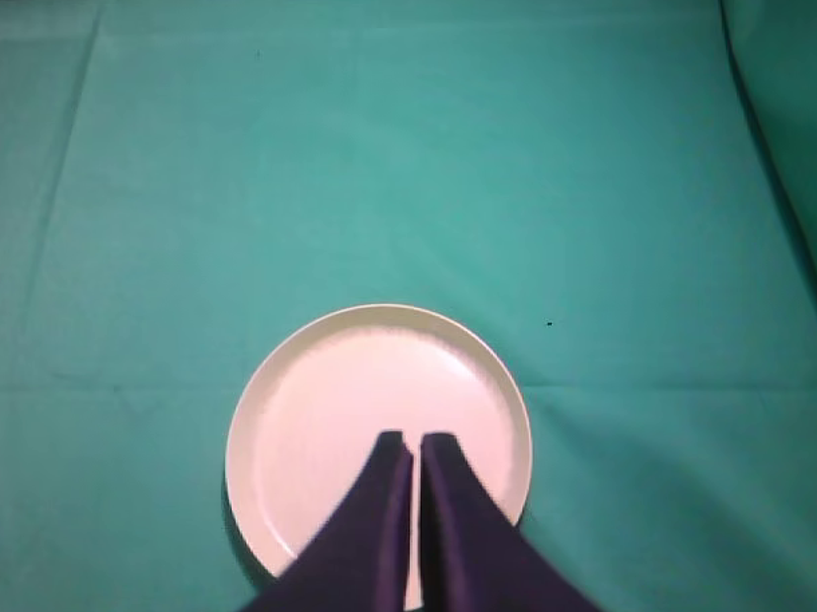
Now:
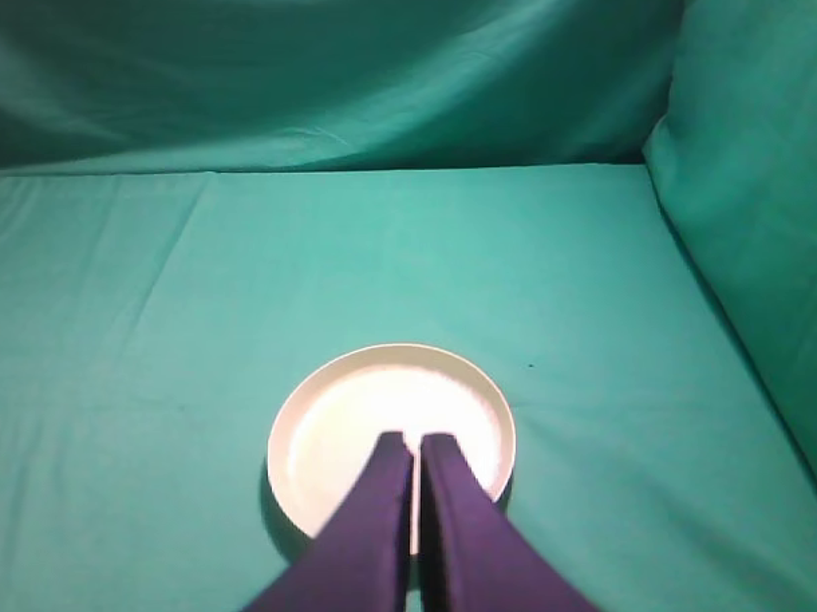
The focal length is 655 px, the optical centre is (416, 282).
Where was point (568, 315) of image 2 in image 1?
[598, 242]
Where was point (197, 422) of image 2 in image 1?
[137, 408]
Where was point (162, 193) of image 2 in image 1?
[44, 30]
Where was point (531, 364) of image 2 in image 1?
[548, 321]
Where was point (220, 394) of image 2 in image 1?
[161, 366]
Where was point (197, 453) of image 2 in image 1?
[142, 453]
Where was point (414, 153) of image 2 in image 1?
out of view
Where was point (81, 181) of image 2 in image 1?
out of view
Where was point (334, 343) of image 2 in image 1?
[298, 287]
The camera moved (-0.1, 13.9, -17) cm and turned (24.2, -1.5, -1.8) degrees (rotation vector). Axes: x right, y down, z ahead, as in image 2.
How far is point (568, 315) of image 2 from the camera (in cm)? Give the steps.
In image 1: (598, 242)
Lens distortion: small
Corrected for the turn = (598, 242) rotated by (-24.2, 1.5, 1.8) degrees = (627, 537)
Shift in y = 537 - 315 = 222 px
Pixels from centre = 537 - 282 = 255 px
Depth = (focal length * move down - pixels from centre * move ahead) / shift = (655 * 13.9 - 255 * (-17)) / 222 = (9104.5 - (-4335)) / 222 = 13439.5 / 222 = 60.5 cm
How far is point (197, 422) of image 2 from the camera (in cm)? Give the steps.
In image 1: (137, 408)
Lens distortion: small
Corrected for the turn = (137, 408) rotated by (-24.2, 1.5, 1.8) degrees = (96, 727)
Shift in y = 727 - 422 = 305 px
Pixels from centre = 727 - 282 = 445 px
Depth = (focal length * move down - pixels from centre * move ahead) / shift = (655 * 13.9 - 445 * (-17)) / 305 = (9104.5 - (-7565)) / 305 = 16669.5 / 305 = 54.7 cm
